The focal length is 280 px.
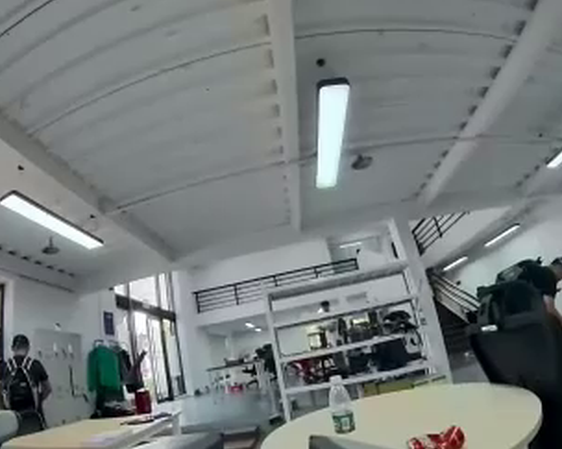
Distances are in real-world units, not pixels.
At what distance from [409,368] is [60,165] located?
3936 mm

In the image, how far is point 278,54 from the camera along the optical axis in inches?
65.25

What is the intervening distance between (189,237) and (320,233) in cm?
185.3

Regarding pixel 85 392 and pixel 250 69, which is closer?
pixel 250 69

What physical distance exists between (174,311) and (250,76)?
4.717 metres

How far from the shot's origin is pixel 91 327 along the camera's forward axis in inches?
157.56

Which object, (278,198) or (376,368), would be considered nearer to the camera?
(376,368)

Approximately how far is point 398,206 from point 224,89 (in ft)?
9.882

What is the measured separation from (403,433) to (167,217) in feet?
10.578

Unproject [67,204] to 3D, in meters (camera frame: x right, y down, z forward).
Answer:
(-2.146, -0.317, 2.468)

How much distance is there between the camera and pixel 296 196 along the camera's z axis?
124.20 inches

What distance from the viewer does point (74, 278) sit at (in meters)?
3.893

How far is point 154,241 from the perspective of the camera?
346.2 centimetres

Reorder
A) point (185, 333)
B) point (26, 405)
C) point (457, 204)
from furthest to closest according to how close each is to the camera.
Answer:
point (185, 333) → point (457, 204) → point (26, 405)

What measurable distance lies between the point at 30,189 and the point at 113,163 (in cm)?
86.8

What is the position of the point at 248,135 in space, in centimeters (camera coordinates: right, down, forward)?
(-27.0, -76.5, 242.5)

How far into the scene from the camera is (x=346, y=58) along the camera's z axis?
6.272 feet

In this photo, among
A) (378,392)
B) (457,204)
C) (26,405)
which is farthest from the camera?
(457,204)

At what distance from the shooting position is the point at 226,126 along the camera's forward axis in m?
2.275

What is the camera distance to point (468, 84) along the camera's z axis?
2.195 m

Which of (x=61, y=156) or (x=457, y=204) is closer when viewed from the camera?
(x=61, y=156)

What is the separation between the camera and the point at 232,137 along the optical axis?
2.404 meters

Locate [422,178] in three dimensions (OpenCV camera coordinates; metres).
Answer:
(1.840, -0.666, 3.553)
